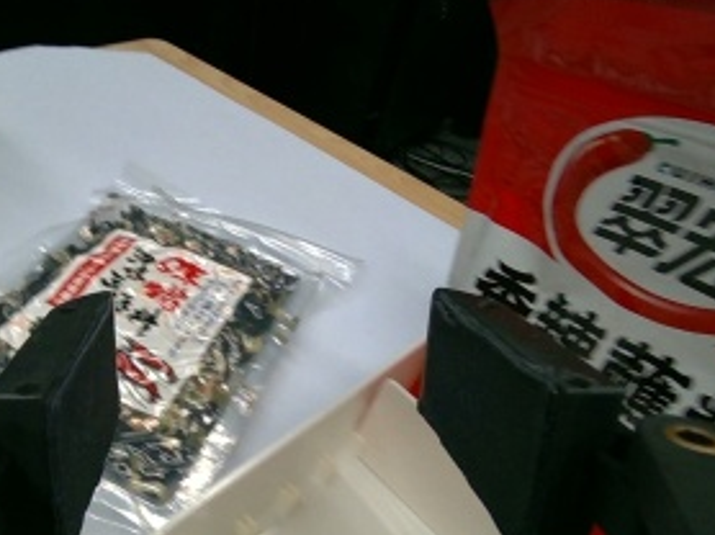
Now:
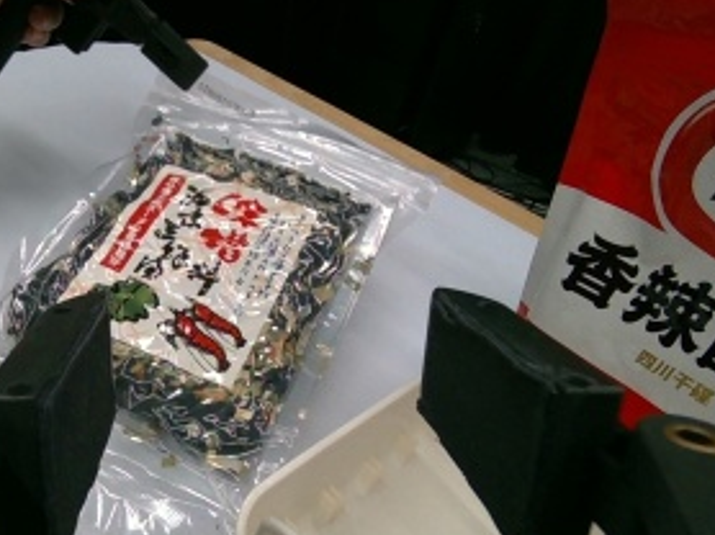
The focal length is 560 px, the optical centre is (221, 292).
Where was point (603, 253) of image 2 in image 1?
[506, 278]
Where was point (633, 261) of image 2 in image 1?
[532, 287]
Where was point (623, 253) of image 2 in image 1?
[522, 279]
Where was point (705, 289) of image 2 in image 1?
[593, 319]
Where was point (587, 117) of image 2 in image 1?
[488, 145]
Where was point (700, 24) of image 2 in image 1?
[575, 65]
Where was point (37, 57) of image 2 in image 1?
out of view
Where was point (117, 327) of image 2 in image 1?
hidden
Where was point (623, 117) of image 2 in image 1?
[518, 148]
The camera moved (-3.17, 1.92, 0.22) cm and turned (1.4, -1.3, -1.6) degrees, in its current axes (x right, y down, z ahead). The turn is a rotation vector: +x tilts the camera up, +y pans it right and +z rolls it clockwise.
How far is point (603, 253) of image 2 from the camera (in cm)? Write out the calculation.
In image 1: (506, 278)
Lens distortion: small
Corrected for the turn = (506, 278) rotated by (-1.4, 1.3, 1.6) degrees = (522, 300)
Disparity in x = 522 − 603 = -81 px
Pixels from centre = 522 − 221 = 301 px
Depth = (focal length × move right − pixels from centre × move ahead) / disparity = (560 × (-3.17) − 301 × 0.22) / (-81) = (-1775.2 − 66.22) / (-81) = -1841.42 / (-81) = 22.7 cm
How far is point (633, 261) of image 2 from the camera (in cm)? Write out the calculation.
In image 1: (532, 287)
Lens distortion: small
Corrected for the turn = (532, 287) rotated by (-1.4, 1.3, 1.6) degrees = (549, 310)
Disparity in x = 549 − 633 = -84 px
Pixels from centre = 549 − 221 = 328 px
Depth = (focal length × move right − pixels from centre × move ahead) / disparity = (560 × (-3.17) − 328 × 0.22) / (-84) = (-1775.2 − 72.16) / (-84) = -1847.36 / (-84) = 22.0 cm
